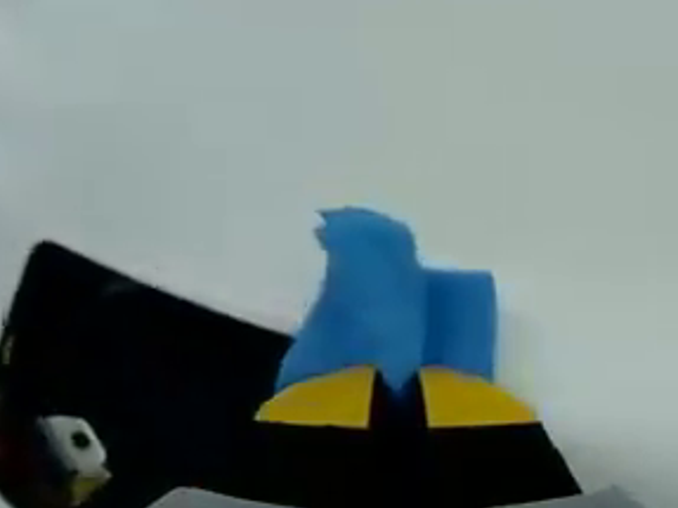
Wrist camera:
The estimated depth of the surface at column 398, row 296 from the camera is 119 mm.
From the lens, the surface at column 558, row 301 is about 174 mm away.
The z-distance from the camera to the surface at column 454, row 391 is 104 mm.
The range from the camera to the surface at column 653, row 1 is 193 mm.
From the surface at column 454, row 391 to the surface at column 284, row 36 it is 220 mm.
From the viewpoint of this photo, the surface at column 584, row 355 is 165 mm away.
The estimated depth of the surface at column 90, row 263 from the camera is 243 mm.
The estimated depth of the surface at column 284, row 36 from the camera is 256 mm.
